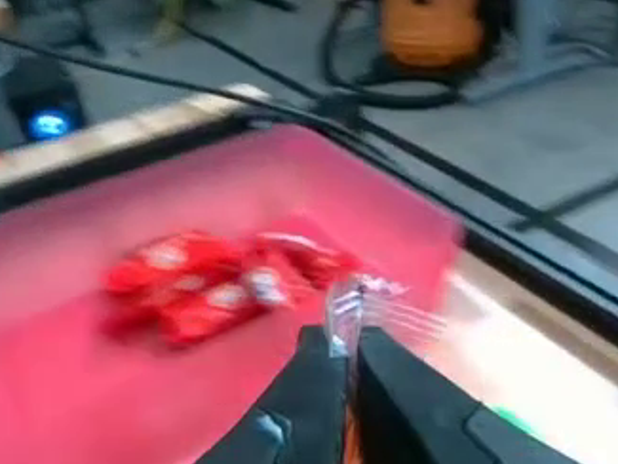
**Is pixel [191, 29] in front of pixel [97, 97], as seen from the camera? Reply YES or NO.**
NO

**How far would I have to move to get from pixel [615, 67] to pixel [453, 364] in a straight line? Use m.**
3.1 m

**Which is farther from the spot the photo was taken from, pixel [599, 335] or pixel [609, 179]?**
Pixel [609, 179]

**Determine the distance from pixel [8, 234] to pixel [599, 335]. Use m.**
0.4 m

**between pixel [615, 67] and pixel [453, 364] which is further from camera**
Pixel [615, 67]

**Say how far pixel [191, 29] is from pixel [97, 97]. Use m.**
1.3 m

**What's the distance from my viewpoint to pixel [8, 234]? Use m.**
0.4 m

